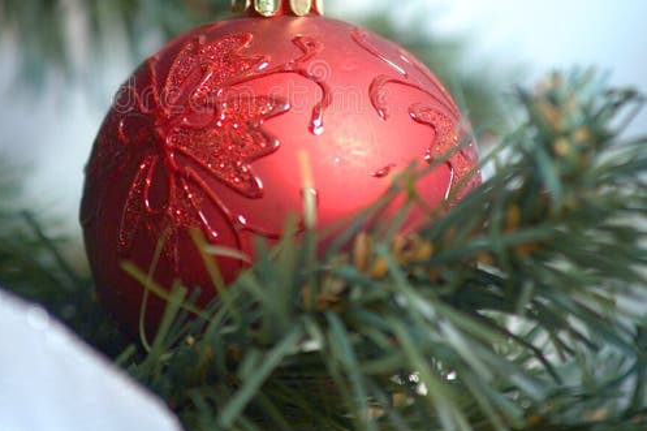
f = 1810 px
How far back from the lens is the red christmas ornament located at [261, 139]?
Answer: around 0.276 meters
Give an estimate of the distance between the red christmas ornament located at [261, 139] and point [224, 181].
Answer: around 0.008 meters
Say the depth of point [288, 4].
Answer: around 0.301 meters
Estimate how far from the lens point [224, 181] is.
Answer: around 0.276 meters
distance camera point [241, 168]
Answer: around 0.276 meters
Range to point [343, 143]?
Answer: around 0.276 meters
